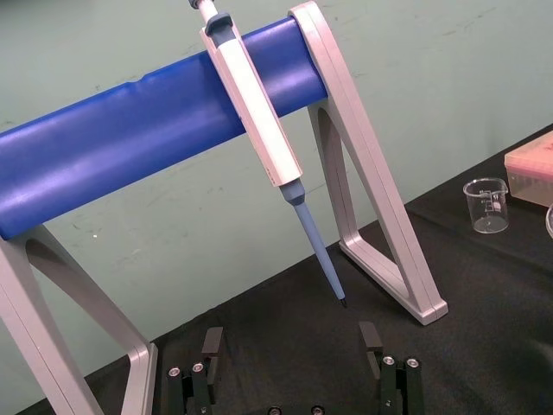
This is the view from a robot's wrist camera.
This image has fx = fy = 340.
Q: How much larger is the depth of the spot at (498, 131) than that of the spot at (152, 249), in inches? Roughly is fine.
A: 7
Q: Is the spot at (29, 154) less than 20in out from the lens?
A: yes
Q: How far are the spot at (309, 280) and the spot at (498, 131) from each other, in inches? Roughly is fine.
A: 29
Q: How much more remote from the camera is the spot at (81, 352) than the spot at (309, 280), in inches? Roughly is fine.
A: 12
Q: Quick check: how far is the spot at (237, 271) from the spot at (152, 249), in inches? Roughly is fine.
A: 7
